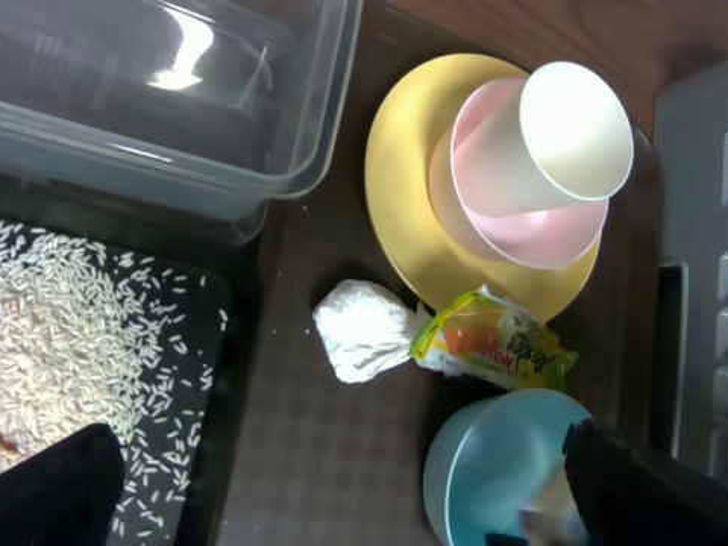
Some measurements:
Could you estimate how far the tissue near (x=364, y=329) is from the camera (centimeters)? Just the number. 27.0
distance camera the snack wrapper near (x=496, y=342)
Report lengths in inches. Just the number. 11.5
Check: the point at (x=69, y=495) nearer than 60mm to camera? No.
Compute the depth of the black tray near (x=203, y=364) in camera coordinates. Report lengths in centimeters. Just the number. 25.9
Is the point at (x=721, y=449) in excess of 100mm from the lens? Yes.
